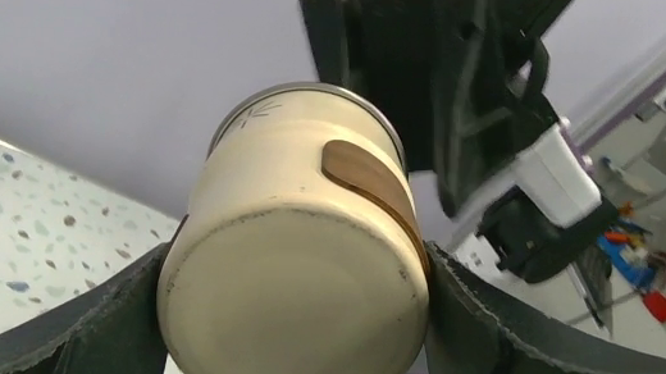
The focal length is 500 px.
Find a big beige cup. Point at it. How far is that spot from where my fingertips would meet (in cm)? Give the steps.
Where the fingertips would meet: at (300, 246), depth: about 14.8 cm
Big beige cup: at (292, 288), depth: about 10.8 cm
Forward = object depth - fingertip depth = 10.8 - 14.8 = -4.0 cm
Right of the fingertips: about 0.0 cm
Down from the fingertips: about 0.3 cm
Distance = sqrt(forward^2 + right^2 + down^2) = sqrt((-4.0)^2 + 0.0^2 + 0.3^2) = 4.0 cm
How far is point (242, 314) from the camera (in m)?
0.11
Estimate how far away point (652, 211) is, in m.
2.58
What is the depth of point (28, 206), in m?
0.62
